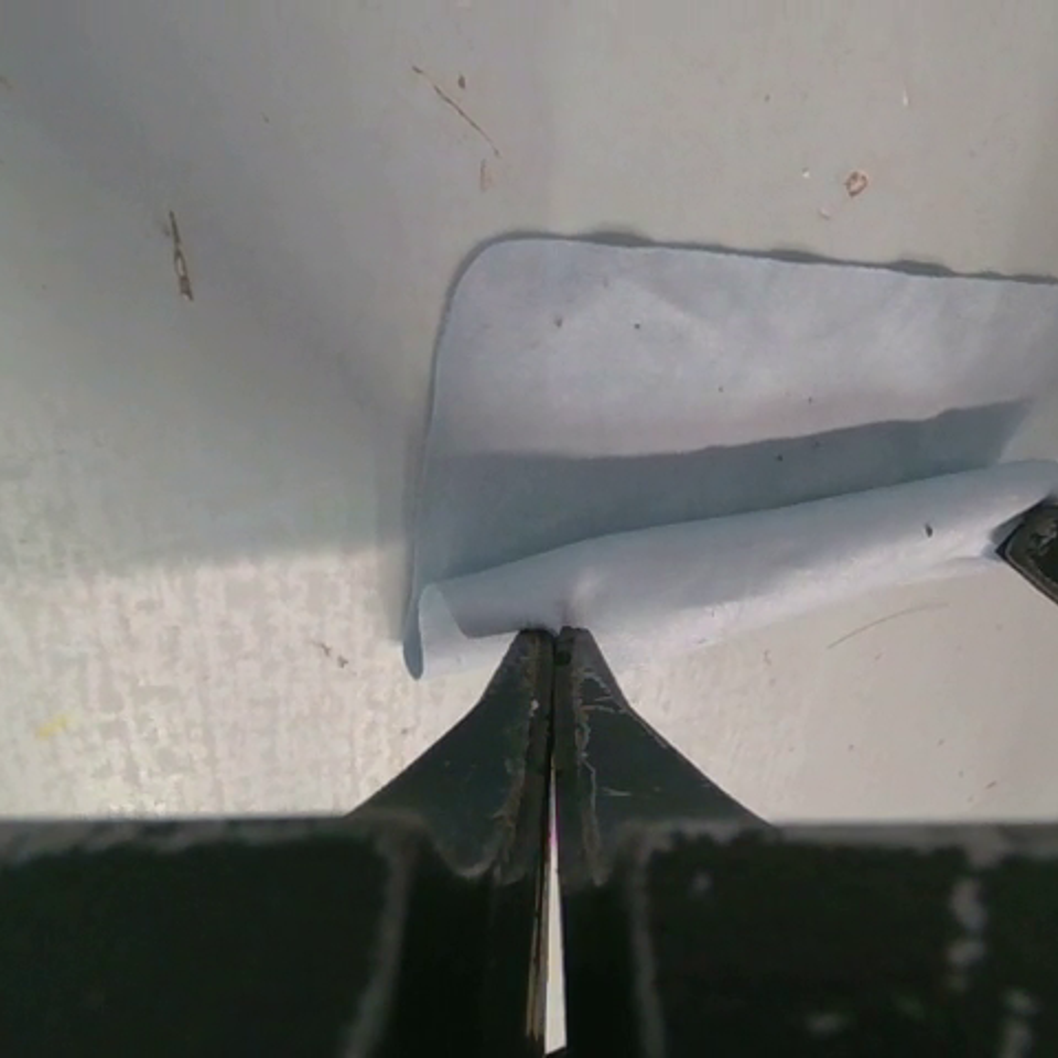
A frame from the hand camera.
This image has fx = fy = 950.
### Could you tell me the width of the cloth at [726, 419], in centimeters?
6.8 cm.

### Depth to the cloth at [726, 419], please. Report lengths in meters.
0.170 m.

